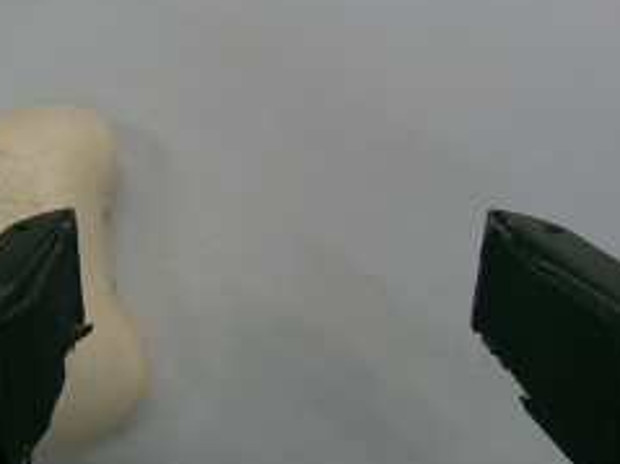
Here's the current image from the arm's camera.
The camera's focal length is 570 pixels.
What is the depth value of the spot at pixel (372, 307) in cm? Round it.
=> 17 cm
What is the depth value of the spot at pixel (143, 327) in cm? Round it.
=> 16 cm
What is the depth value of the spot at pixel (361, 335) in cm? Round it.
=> 17 cm
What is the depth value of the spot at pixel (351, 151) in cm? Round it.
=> 19 cm
